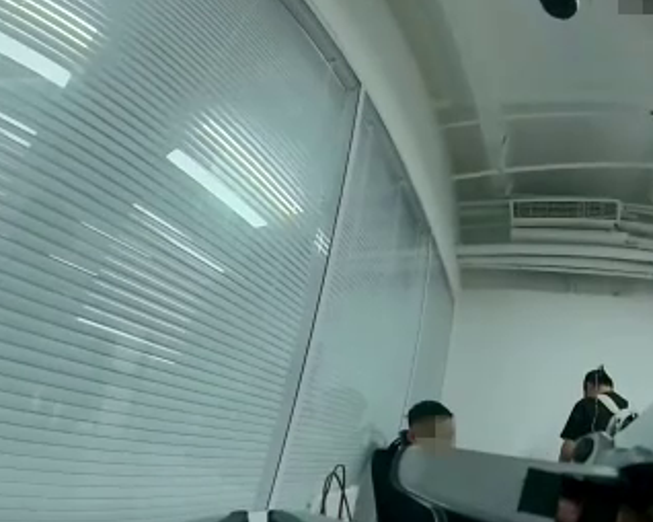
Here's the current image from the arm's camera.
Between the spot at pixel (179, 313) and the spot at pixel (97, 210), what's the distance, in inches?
That's roughly 8.9 inches.

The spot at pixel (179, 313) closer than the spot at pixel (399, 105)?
Yep

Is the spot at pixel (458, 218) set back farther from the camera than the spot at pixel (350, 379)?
Yep

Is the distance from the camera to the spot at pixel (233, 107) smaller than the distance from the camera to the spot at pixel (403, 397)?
Yep

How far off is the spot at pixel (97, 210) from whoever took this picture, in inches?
Somewhere near 16.0 inches.

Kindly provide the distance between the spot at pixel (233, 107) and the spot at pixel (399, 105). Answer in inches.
Best guess: 48.6 inches.

